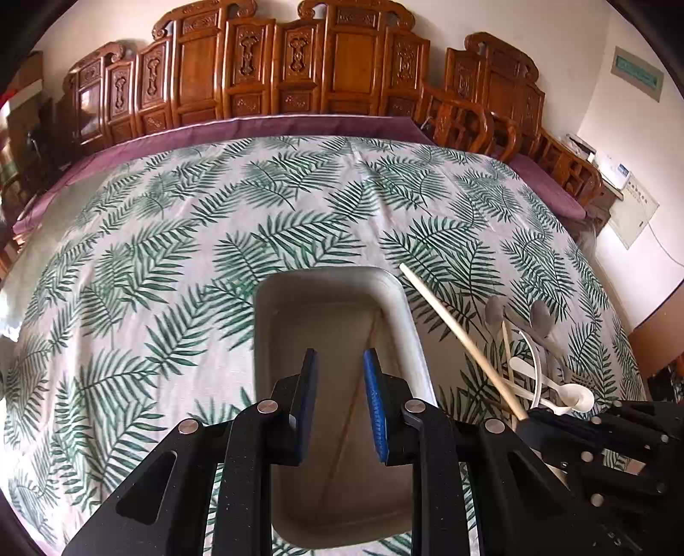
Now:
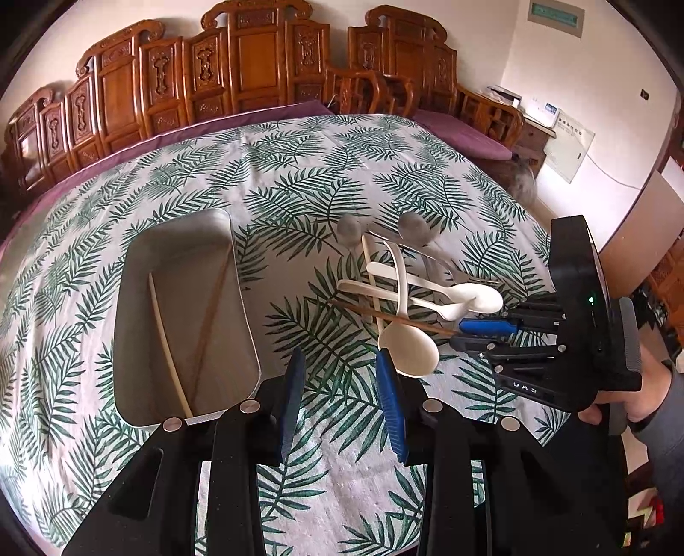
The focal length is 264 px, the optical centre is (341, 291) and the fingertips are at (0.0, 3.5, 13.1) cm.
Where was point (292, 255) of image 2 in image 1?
[443, 334]
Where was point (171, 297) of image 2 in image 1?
[296, 358]
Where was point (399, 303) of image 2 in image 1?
[533, 403]
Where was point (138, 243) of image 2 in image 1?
[269, 286]
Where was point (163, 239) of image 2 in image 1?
[302, 287]
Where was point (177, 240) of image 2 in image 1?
[318, 291]
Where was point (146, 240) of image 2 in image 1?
[280, 283]
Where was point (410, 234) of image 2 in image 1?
[538, 325]
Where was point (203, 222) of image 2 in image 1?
[356, 278]
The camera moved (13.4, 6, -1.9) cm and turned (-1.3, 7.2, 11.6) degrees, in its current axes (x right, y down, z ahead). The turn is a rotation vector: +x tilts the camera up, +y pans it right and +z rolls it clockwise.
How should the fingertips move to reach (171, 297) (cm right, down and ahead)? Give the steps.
Match in image 1: (296, 358)
Lens distortion: too large to triangulate
Estimated depth ≈ 23.8 cm
Right of the camera ≈ -18.1 cm
Down from the camera ≈ 0.6 cm
Offset = (right, down, depth) − fingertips = (-18.1, 0.6, 23.8) − (0.0, 3.5, 13.1) = (-18.1, -2.9, 10.7) cm
If I closed now, would that point be between the fingertips? no
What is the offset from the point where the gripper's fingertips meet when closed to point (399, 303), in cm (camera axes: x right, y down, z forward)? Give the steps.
Match in image 1: (533, 403)
Lens distortion: too large to triangulate
Estimated depth ≈ 24.5 cm
Right of the camera = (x − centre x) × depth / focal length = (399 − 341) × 24.5 / 264 = 5.4 cm
Down from the camera = (y − centre y) × depth / focal length = (303 − 291) × 24.5 / 264 = 1.1 cm
Offset = (right, down, depth) − fingertips = (5.4, 1.1, 24.5) − (0.0, 3.5, 13.1) = (5.4, -2.4, 11.4) cm
If I closed now, would that point be between the fingertips? no
